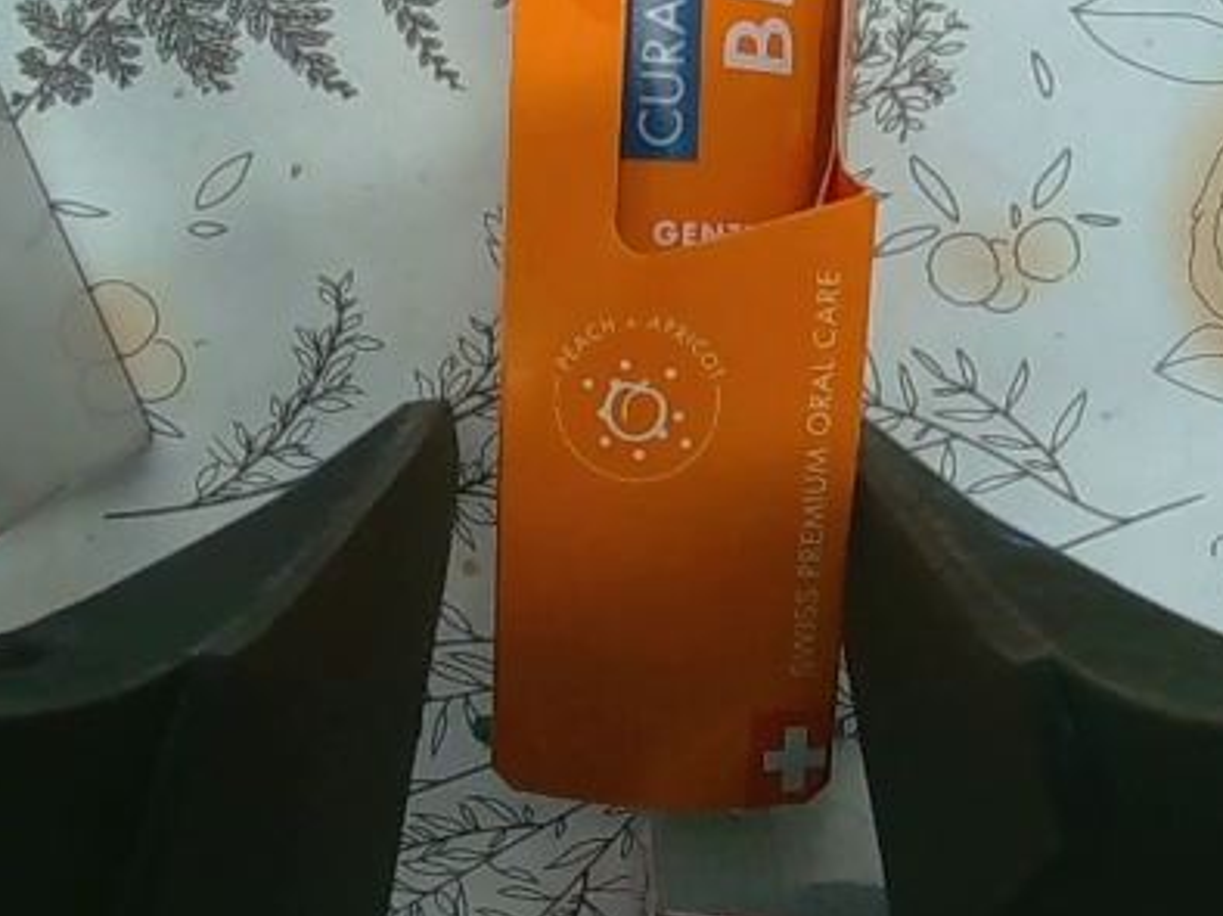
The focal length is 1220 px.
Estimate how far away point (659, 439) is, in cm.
11.7
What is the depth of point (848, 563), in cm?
13.2
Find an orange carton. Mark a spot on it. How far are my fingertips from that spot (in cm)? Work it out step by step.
Where the fingertips would meet: at (634, 441), depth: about 14.9 cm
Orange carton: at (687, 222), depth: about 12.0 cm
Forward = object depth - fingertip depth = 12.0 - 14.9 = -2.9 cm
Right of the fingertips: about 0.5 cm
Down from the fingertips: about -2.5 cm
Distance = sqrt(forward^2 + right^2 + down^2) = sqrt((-2.9)^2 + 0.5^2 + (-2.5)^2) = 3.9 cm
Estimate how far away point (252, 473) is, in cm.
15.2
